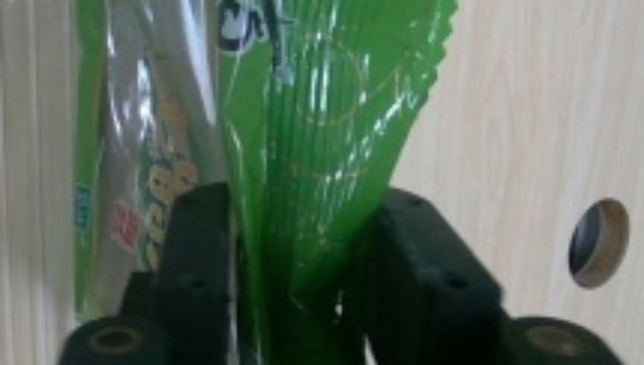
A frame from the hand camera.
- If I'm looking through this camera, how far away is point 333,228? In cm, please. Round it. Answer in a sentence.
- In this image, the depth of point 333,228 is roughly 9 centimetres.
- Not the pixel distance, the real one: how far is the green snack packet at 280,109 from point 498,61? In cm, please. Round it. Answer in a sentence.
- The straight-line distance between the green snack packet at 280,109 and point 498,61 is 23 centimetres.
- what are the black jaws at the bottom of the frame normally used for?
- They're used for gripping and holding objects.
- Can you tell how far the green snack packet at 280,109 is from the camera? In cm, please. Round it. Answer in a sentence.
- From where the picture was taken, the green snack packet at 280,109 is about 9 centimetres away.
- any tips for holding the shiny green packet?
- Grip it gently so the wrapper doesn't tear or crush.
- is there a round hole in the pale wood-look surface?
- Yes, over on the right side.
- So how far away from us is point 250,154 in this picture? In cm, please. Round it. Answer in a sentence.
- Relative to the camera, point 250,154 sits at a depth of 9 centimetres.
